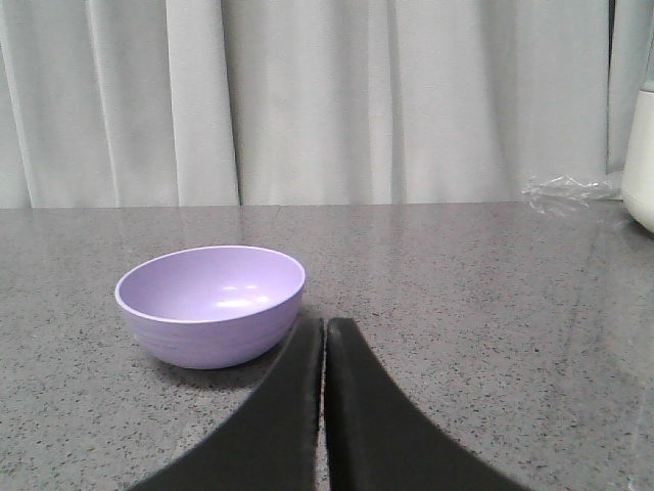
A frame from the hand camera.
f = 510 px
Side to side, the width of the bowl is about 118 millimeters.
